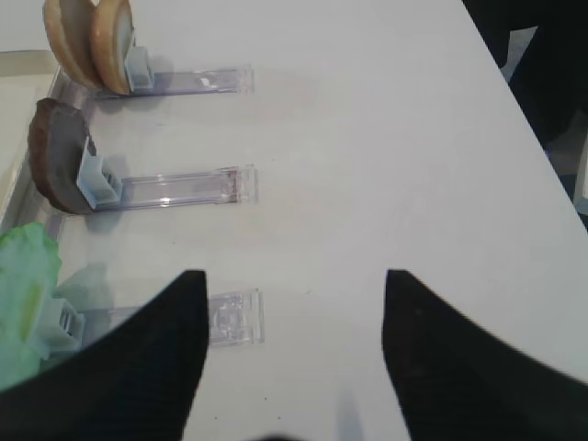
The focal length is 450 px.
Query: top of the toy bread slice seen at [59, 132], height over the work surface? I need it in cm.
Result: 9.4 cm
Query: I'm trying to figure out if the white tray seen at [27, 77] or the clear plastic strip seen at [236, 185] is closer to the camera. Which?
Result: the clear plastic strip
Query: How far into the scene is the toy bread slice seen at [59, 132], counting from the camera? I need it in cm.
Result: 33.1 cm
